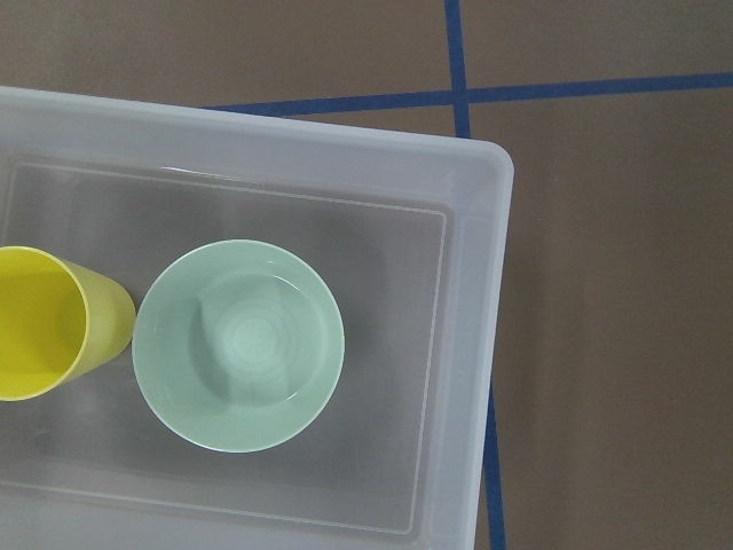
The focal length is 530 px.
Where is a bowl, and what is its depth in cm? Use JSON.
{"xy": [238, 345], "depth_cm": 34.6}
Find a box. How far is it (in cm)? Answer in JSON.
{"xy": [487, 345], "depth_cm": 25.0}
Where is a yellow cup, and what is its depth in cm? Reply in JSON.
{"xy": [46, 324], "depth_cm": 32.9}
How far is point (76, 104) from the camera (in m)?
0.258
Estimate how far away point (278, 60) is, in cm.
36.0
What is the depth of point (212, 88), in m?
0.359
